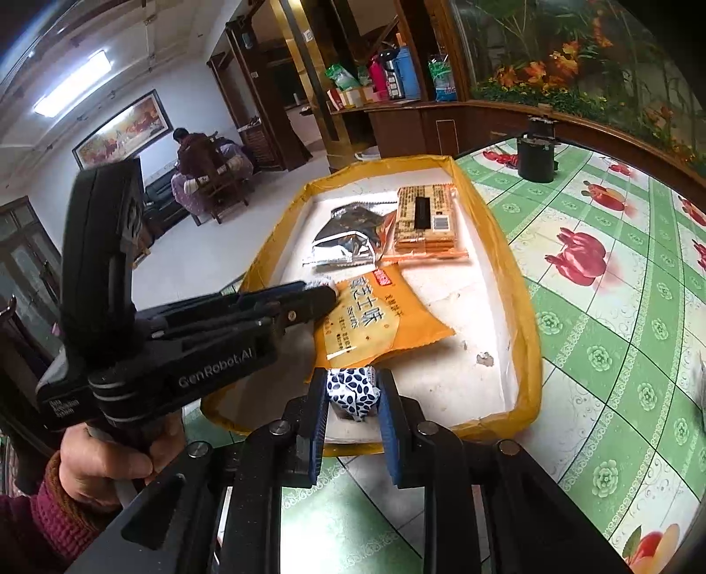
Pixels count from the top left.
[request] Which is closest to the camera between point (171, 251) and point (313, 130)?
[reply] Point (171, 251) is the nearer one.
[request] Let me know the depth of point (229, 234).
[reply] Roughly 2.44 m.
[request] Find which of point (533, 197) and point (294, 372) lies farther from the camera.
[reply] Point (533, 197) is the farther one.
